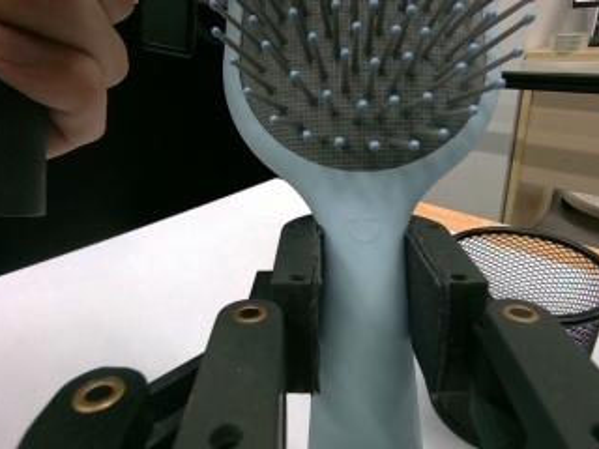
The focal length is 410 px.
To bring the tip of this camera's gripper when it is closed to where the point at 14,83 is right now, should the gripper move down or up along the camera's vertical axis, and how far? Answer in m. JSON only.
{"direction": "up", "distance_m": 0.041}

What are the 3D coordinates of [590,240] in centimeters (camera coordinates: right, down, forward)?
(117.2, 6.4, 155.6)

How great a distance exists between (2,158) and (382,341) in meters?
0.104

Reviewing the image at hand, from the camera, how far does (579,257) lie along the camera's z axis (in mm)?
212

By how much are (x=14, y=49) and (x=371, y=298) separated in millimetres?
100

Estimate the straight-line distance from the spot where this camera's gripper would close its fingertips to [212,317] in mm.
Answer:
259

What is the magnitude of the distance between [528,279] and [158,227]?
421 millimetres

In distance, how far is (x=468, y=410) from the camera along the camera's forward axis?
217mm

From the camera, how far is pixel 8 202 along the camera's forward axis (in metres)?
0.110

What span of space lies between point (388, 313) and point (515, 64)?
141.6cm

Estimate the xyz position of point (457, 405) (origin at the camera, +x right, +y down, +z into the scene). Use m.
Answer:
(0.090, 0.102, 0.224)

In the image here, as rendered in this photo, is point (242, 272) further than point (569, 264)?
Yes

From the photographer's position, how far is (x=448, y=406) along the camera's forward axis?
23.0 cm

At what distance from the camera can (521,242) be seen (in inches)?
9.19

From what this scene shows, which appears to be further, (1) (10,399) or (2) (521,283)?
(1) (10,399)

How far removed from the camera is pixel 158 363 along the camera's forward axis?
30.0 centimetres

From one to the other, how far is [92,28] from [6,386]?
285 mm

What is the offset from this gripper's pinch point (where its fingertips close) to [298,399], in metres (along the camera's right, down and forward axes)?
(-0.016, 0.106, 0.149)

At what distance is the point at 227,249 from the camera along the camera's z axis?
0.449 meters

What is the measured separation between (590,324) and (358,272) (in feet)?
0.478

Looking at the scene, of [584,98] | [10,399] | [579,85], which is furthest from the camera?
[584,98]

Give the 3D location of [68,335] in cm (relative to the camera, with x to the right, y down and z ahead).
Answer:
(-18.4, 8.9, 33.5)

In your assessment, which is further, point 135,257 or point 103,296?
point 135,257

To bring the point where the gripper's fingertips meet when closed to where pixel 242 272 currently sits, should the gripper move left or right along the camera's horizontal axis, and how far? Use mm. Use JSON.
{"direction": "left", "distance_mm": 71}

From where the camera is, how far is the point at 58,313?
0.363 metres

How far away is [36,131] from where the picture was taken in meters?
0.111

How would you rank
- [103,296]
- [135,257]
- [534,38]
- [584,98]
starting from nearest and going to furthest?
[103,296] → [135,257] → [584,98] → [534,38]
